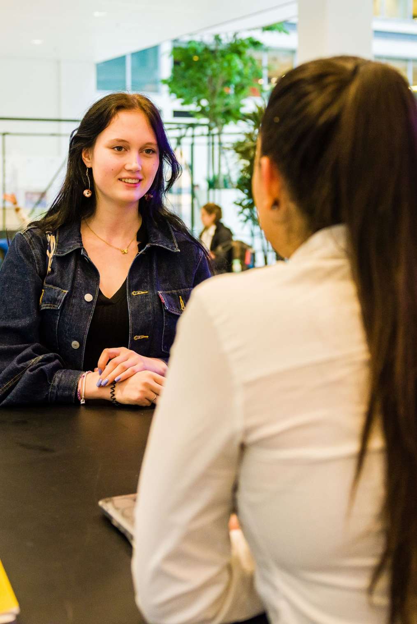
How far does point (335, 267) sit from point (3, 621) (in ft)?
1.64

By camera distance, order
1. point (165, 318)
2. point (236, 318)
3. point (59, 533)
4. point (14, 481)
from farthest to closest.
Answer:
point (165, 318)
point (14, 481)
point (59, 533)
point (236, 318)

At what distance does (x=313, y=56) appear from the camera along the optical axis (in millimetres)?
5199

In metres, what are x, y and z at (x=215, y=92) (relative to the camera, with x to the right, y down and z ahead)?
(0.11, -3.36, 10.80)

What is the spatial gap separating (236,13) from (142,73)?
649 centimetres

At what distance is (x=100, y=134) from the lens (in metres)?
1.83

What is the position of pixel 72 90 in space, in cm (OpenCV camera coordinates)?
(-246, -400, 1277)

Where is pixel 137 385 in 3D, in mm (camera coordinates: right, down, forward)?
(-161, 168, 1606)

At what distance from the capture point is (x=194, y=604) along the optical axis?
26.9 inches

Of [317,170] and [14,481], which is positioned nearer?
[317,170]

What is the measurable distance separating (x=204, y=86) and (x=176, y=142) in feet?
13.8

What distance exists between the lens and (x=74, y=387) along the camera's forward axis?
1629mm

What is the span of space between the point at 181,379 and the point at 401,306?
8.2 inches

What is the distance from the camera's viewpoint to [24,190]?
11.0m

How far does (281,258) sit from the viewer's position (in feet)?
20.2

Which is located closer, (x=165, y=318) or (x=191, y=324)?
(x=191, y=324)

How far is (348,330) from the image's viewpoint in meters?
0.64

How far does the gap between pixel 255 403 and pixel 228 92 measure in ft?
36.8

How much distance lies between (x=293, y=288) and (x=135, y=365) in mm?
1038

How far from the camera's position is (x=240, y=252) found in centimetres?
728

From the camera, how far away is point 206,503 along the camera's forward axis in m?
0.65

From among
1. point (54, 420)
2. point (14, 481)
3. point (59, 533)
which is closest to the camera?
point (59, 533)

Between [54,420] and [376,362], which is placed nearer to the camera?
[376,362]
